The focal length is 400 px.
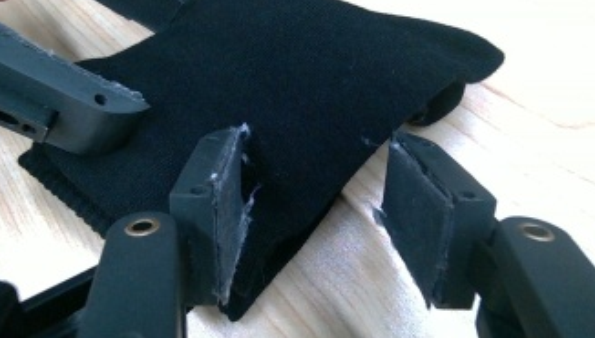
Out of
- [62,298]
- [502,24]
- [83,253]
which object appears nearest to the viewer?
[62,298]

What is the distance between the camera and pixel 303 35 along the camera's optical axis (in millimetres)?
103

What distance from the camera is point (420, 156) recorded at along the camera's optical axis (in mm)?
87

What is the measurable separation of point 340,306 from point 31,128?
0.09 m

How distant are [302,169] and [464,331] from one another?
60 millimetres

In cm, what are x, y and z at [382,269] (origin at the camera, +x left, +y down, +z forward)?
(-2.4, 2.8, 11.3)

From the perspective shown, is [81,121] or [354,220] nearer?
[81,121]

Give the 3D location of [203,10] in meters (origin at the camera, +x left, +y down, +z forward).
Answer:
(0.028, -0.047, 0.115)

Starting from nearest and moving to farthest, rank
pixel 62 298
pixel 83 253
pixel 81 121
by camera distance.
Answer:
pixel 62 298
pixel 81 121
pixel 83 253

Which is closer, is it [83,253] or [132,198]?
[132,198]

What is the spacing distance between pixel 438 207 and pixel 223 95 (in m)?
0.06

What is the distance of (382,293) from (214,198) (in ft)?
0.20

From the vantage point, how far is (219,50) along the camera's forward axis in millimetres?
108

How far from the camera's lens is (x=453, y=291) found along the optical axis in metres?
0.08

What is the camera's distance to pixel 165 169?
0.10m

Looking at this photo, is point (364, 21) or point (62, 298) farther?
point (364, 21)

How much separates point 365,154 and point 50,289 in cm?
6.8

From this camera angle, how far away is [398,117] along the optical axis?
93 millimetres

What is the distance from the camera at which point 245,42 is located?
107 mm

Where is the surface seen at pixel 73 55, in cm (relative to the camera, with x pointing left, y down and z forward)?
(9.2, -4.6, 15.6)

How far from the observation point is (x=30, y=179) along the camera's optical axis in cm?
13.1

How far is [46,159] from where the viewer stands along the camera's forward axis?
0.376 feet
